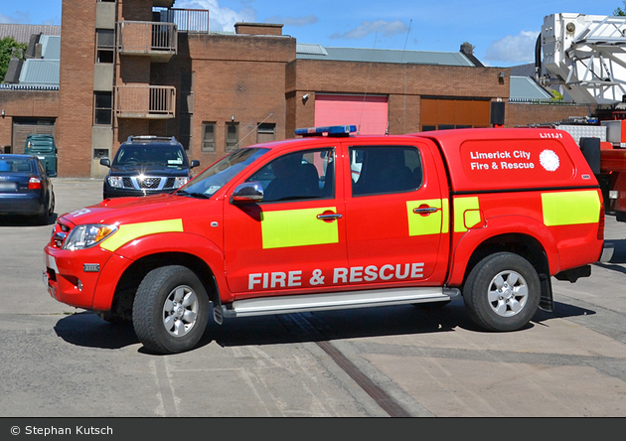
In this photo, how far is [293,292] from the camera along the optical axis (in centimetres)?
723

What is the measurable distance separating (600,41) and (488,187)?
8505mm

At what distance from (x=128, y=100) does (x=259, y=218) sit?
37.4 m

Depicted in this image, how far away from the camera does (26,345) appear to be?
7.23m

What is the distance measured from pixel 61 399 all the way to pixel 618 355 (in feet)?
15.4

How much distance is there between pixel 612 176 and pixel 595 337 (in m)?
4.65

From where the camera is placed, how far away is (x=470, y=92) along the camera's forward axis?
45.6 m

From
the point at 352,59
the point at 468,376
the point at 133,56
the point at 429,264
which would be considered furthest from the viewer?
the point at 352,59

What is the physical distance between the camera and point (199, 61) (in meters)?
45.4

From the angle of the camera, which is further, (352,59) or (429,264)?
(352,59)

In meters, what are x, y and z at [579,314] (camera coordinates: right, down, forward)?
(2.95, 1.04, 9.05)

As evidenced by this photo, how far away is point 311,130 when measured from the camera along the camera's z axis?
815 centimetres

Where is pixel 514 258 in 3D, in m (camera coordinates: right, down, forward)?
(1.96, 0.37, 7.97)

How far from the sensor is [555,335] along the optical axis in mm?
7988

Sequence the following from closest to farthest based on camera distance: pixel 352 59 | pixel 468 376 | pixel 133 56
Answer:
pixel 468 376 < pixel 133 56 < pixel 352 59

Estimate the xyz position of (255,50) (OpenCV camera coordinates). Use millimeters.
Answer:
(-3192, -9521, 45719)

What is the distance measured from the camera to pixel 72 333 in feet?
25.5

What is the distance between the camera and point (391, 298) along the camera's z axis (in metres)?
7.48

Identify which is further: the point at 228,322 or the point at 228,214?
the point at 228,322

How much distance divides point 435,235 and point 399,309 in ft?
6.00

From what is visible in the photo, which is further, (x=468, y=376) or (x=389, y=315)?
(x=389, y=315)

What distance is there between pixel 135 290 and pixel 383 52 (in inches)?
1891

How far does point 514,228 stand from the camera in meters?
7.85
